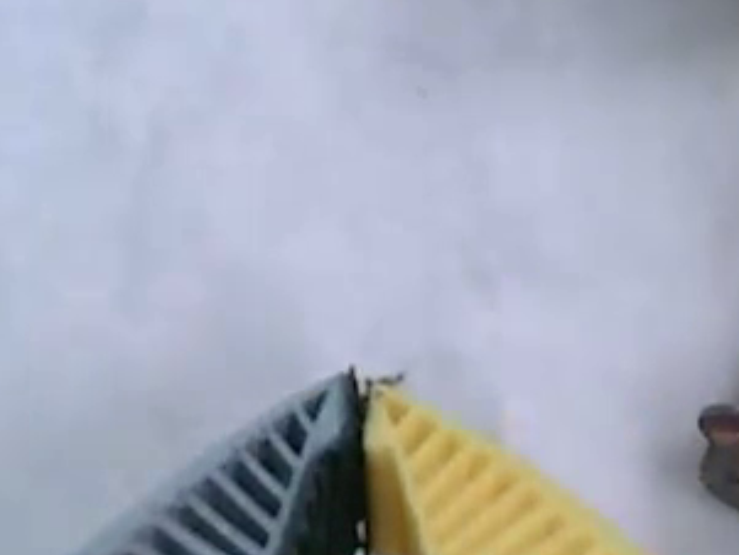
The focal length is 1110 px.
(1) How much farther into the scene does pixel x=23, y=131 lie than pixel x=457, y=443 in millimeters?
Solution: 78 millimetres.
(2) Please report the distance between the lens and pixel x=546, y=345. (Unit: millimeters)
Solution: 167 millimetres.
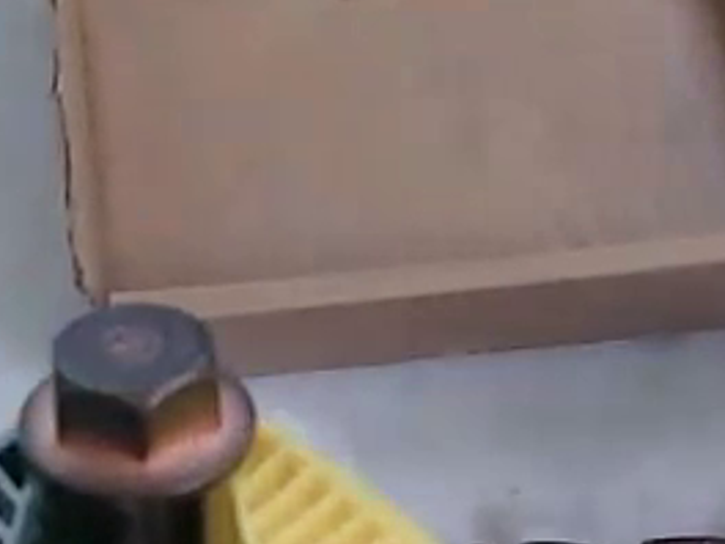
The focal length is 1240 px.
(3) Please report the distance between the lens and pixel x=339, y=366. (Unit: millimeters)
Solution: 227 millimetres.
